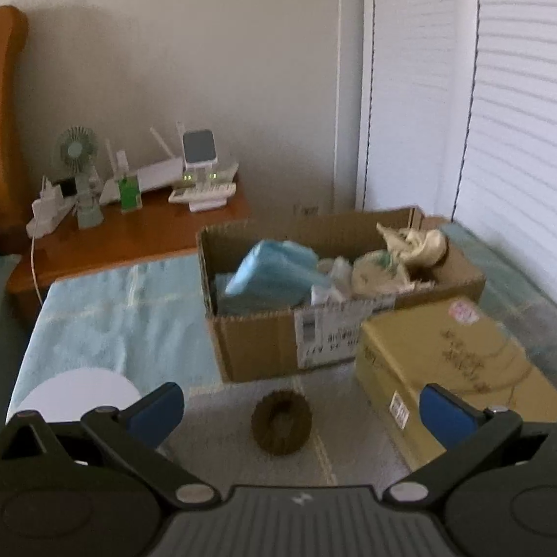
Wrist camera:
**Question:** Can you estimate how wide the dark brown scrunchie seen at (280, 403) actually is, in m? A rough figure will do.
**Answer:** Around 0.04 meters across.

